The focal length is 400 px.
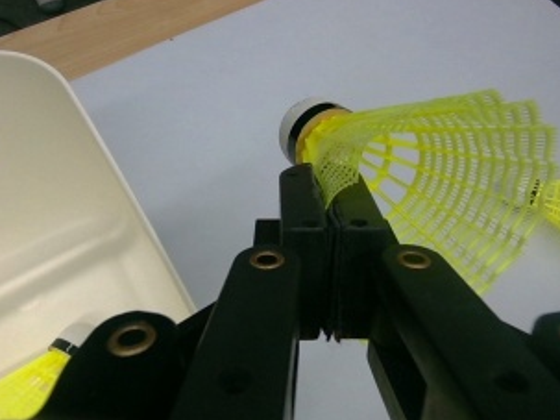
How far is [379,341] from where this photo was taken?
3.26 inches

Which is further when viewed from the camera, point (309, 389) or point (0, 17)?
point (0, 17)

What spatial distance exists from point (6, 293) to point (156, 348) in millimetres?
269

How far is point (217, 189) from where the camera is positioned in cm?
32.2

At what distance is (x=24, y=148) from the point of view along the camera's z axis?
0.22m

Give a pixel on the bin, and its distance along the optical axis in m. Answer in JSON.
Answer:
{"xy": [10, 202], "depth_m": 0.246}

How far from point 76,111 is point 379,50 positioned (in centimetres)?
30.9

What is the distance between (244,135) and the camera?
34.5 centimetres

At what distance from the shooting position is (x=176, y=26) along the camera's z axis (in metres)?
0.40

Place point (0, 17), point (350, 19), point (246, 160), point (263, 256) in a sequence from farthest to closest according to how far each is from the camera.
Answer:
point (0, 17)
point (350, 19)
point (246, 160)
point (263, 256)

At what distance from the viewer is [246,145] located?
1.121ft

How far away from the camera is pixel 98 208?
28.5 cm

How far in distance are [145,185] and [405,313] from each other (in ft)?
0.93

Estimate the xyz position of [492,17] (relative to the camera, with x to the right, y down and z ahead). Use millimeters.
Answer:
(235, -212, 437)

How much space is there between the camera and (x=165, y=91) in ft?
1.17

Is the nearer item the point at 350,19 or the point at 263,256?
the point at 263,256

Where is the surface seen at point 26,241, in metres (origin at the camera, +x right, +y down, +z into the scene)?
(-0.173, 0.022, 0.277)

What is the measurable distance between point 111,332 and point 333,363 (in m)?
0.24
